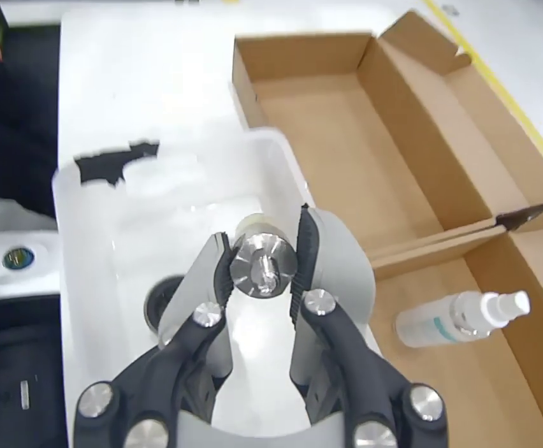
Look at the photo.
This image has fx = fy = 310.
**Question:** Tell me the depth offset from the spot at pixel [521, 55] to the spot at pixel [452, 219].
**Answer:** Around -1521 millimeters

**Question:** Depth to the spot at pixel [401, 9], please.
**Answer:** Around 1877 millimeters

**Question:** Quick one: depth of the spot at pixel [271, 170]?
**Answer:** Around 316 millimeters

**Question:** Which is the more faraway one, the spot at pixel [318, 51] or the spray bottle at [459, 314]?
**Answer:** The spot at pixel [318, 51]

